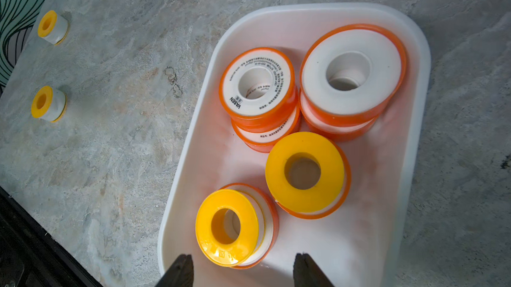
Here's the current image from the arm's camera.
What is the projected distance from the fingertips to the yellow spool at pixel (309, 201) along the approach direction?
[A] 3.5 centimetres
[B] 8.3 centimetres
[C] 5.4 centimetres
C

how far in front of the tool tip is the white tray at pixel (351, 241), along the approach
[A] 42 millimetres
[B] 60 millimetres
B

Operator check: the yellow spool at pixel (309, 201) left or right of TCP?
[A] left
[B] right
B

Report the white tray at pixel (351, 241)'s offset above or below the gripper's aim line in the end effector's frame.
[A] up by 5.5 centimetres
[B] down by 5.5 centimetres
B

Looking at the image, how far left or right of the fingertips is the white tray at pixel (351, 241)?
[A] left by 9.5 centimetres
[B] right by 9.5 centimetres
B

